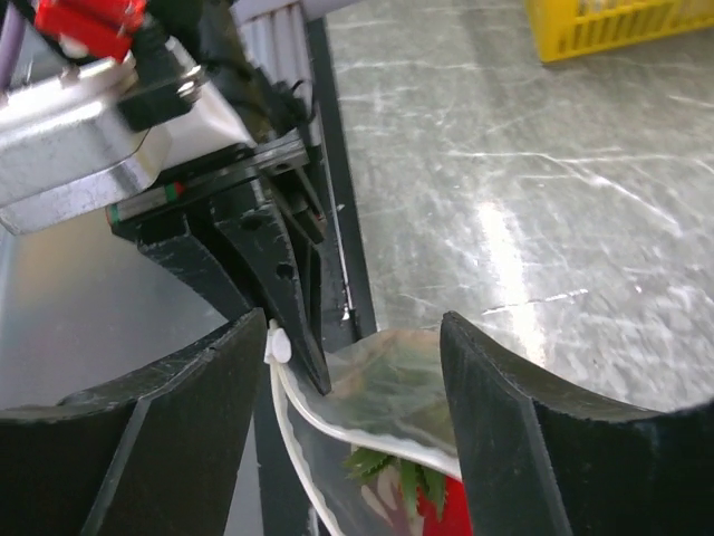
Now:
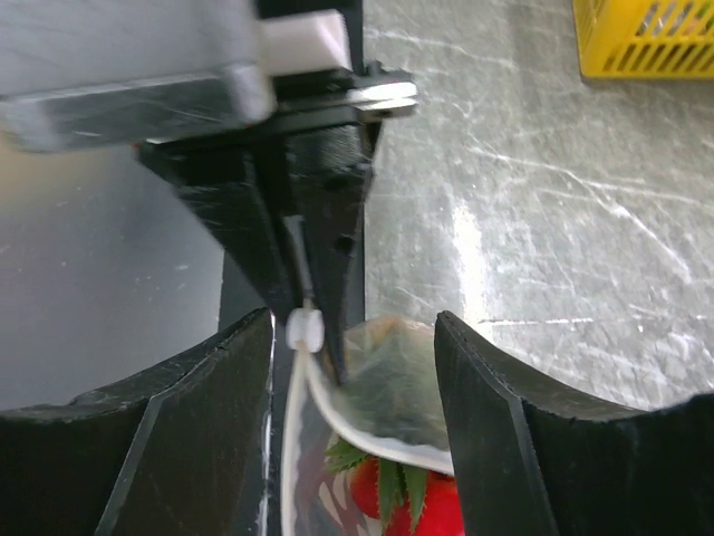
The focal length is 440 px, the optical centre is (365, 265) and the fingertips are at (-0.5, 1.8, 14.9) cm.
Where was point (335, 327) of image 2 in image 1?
[301, 341]
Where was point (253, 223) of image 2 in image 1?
[207, 265]
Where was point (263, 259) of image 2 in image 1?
[228, 294]
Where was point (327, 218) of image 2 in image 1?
[261, 251]
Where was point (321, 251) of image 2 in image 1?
[268, 279]
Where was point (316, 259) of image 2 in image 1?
[266, 286]
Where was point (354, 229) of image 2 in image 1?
[288, 256]
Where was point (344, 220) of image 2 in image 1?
[276, 250]
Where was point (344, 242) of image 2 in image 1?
[284, 269]
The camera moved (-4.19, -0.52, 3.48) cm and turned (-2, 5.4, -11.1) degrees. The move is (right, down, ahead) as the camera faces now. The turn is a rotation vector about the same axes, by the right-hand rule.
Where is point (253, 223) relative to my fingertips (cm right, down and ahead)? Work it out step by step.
Match in image 1: (207, 265)
Lens distortion: small
With the camera's turn undone = (207, 265) rotated by (2, -5.4, 11.1) degrees = (163, 214)
Parallax in x = 163 - 253 = -90 px
Pixels from centre = 163 - 365 = -202 px
Depth = (focal length · move right - pixels from centre · move ahead) / parallax = (440 · (-4.19) - (-202) · 3.48) / (-90) = (-1843.6 - (-702.96)) / (-90) = -1140.64 / (-90) = 12.7 cm
Right of the camera = (x - centre x) · depth / focal length = (253 - 365) · 12.7 / 440 = -3.2 cm
Down from the camera = (y - centre y) · depth / focal length = (223 - 265) · 12.7 / 440 = -1.2 cm
Offset = (right, down, depth) - fingertips = (-3.2, -1.2, 12.7) - (-0.5, 1.8, 14.9) = (-2.7, -3.0, -2.2) cm
Between the fingers? no
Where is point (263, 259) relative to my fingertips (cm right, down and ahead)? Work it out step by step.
Match in image 1: (228, 294)
Lens distortion: small
With the camera's turn undone = (228, 294) rotated by (2, -5.4, 11.1) degrees = (180, 248)
Parallax in x = 180 - 263 = -83 px
Pixels from centre = 180 - 365 = -185 px
Depth = (focal length · move right - pixels from centre · move ahead) / parallax = (440 · (-4.19) - (-185) · 3.48) / (-83) = (-1843.6 - (-643.8)) / (-83) = -1199.8 / (-83) = 14.5 cm
Right of the camera = (x - centre x) · depth / focal length = (263 - 365) · 14.5 / 440 = -3.4 cm
Down from the camera = (y - centre y) · depth / focal length = (259 - 265) · 14.5 / 440 = -0.2 cm
Offset = (right, down, depth) - fingertips = (-3.4, -0.2, 14.5) - (-0.5, 1.8, 14.9) = (-2.9, -2.0, -0.4) cm
Between the fingers? maybe
